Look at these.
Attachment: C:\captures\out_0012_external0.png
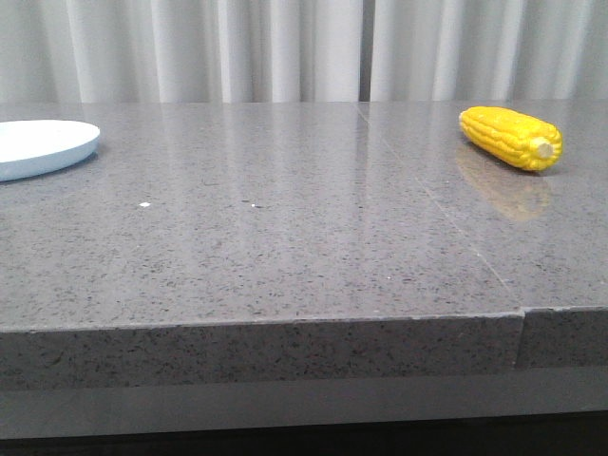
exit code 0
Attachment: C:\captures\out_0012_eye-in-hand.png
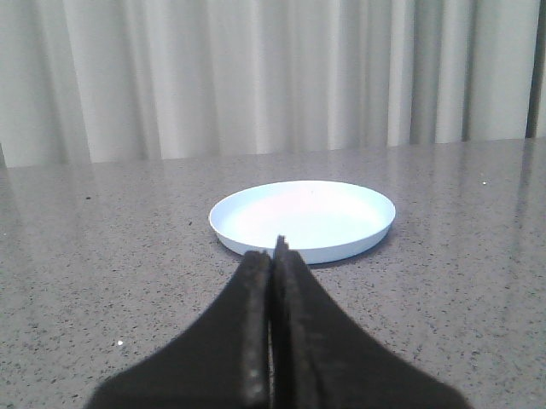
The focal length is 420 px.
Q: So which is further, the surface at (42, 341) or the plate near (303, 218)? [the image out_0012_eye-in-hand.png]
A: plate near (303, 218)
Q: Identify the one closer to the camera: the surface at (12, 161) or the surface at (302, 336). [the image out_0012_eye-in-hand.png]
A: surface at (302, 336)
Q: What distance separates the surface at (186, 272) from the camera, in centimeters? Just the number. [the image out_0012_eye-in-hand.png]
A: 35.4
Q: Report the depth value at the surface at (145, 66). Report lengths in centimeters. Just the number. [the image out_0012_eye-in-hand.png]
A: 73.3
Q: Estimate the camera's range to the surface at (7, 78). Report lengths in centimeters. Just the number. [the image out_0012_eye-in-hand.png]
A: 72.6
